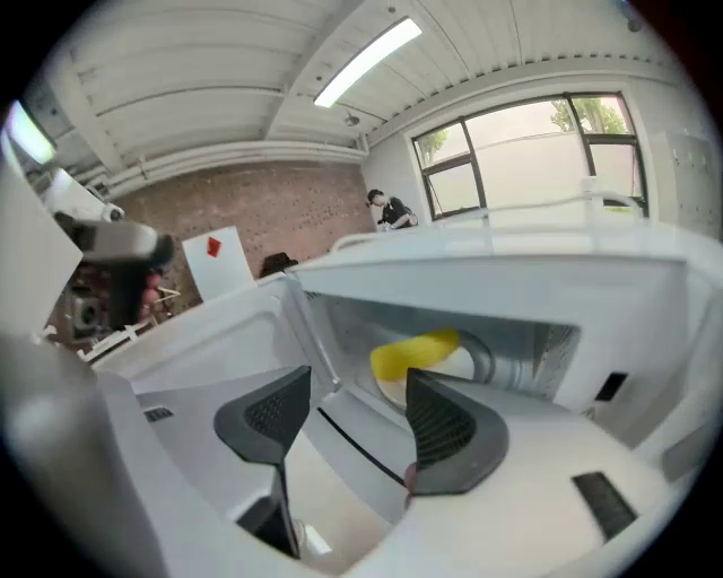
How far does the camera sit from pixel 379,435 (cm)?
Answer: 20.8
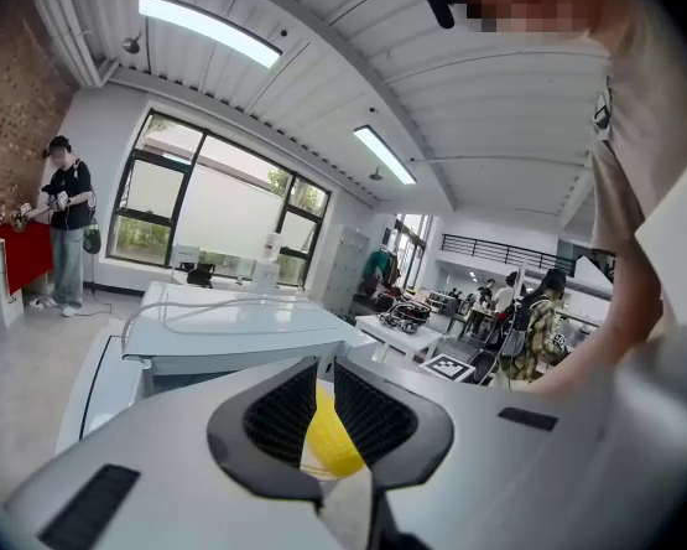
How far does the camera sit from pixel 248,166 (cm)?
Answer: 263.7
